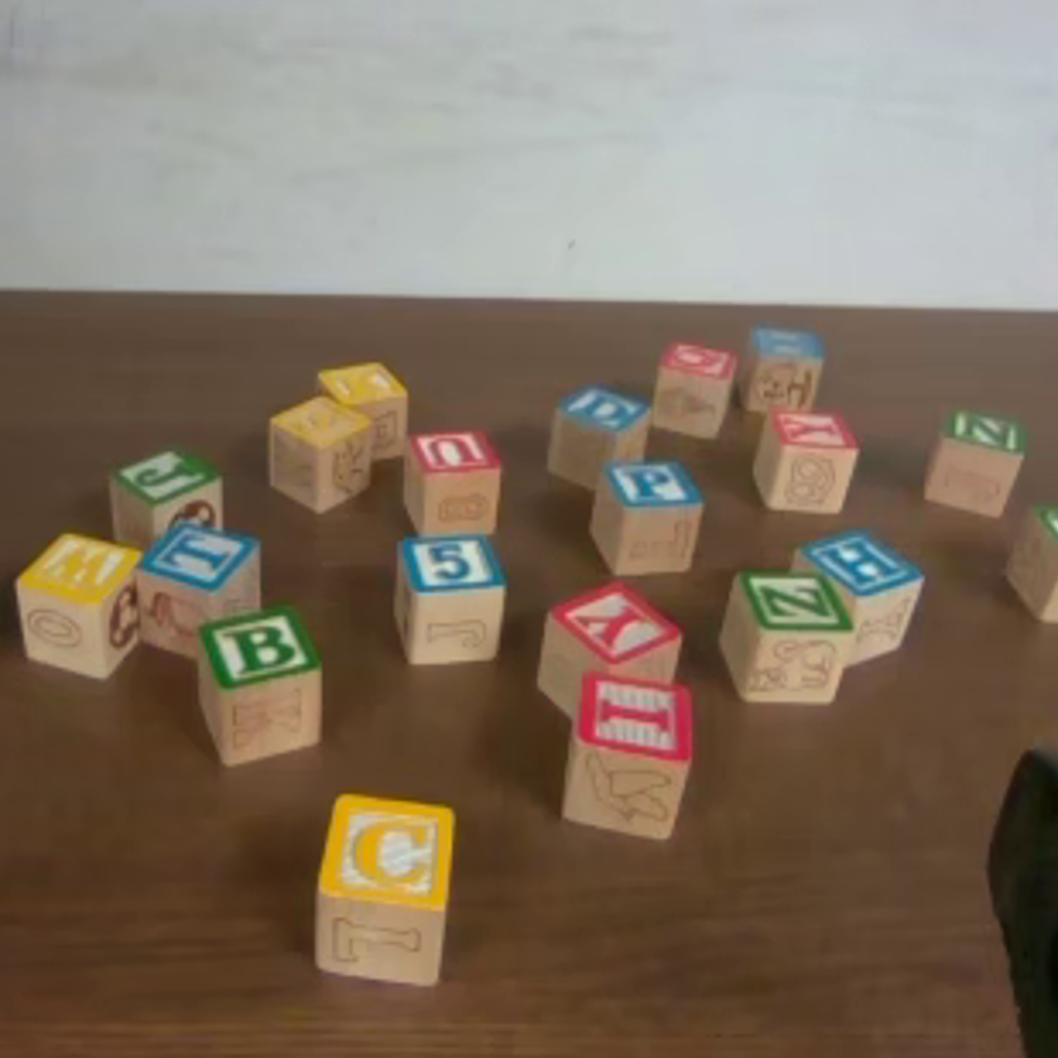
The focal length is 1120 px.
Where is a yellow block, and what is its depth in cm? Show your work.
Location: (388, 850)
Opposite edges: (326, 844), (451, 860)
Size in the image = √((451 - 326)² + (860 - 844)²) = 126 px
Physical size ≈ 3.0 cm
Distance = focal length · physical size / size in the image = 1120 · 3.0 / 126 = 26.7 cm
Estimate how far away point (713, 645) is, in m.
0.379
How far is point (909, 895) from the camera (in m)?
0.294
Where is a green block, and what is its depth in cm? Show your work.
Location: (258, 645)
Opposite edges: (206, 660), (306, 635)
Size in the image = √((306 - 206)² + (660 - 635)²) = 103 px
Physical size ≈ 3.0 cm
Distance = focal length · physical size / size in the image = 1120 · 3.0 / 103 = 32.6 cm
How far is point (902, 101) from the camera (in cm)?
58.1
